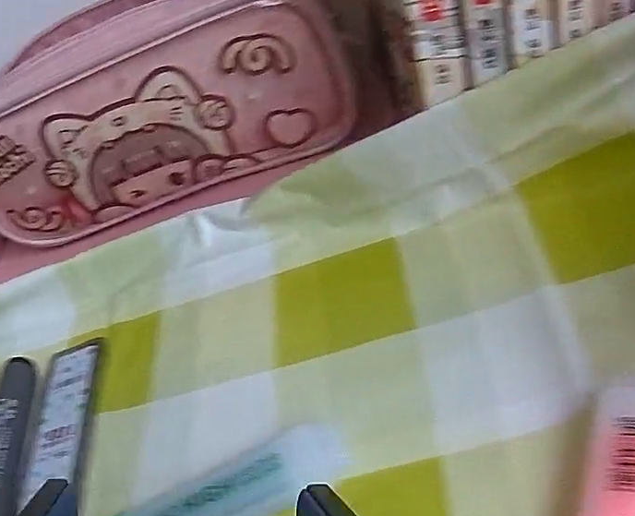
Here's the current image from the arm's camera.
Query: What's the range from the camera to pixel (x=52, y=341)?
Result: Around 325 millimetres
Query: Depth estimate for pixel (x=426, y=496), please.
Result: Around 201 millimetres
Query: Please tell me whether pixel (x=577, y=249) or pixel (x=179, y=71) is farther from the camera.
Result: Pixel (x=179, y=71)
